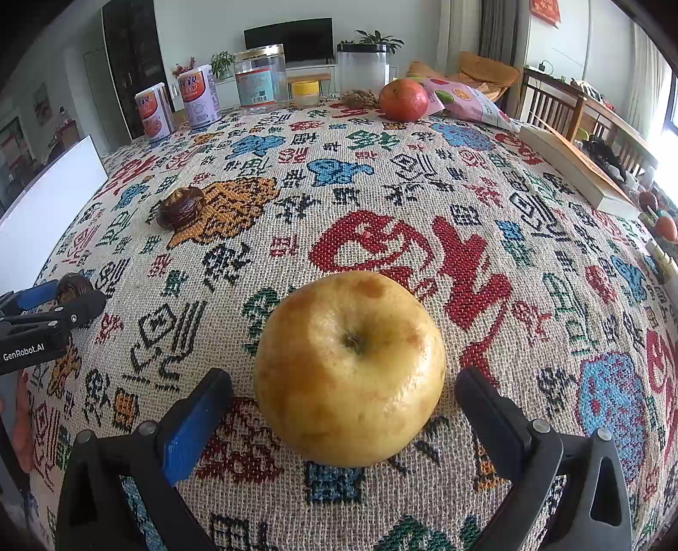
Does the point at (534, 206) lie beyond 15 inches of the camera? (Y/N)
=> N
Find the depth of the point at (521, 406). Use inches. Answer in a sentence.
=> The camera is 3.6 inches from the point at (521, 406).
Find the depth of the point at (179, 203). Use inches. Tell me briefly.
=> 6.9 inches, roughly.
How far into the scene is the point at (374, 223), counting from the camera (inches)? Tell me briefly.
=> Around 6.9 inches.
Do you think the point at (342, 421) or the point at (152, 207) is closer to the camera? Tell me briefly.
=> The point at (342, 421), it seems.
How far back from the lens is the point at (352, 361) (inches)? Tell me briefly.
=> 2.8 inches.
how far away is the point at (521, 406) from the point at (352, 361)
Use inches. Answer in a sentence.
=> It's about 3.7 inches.
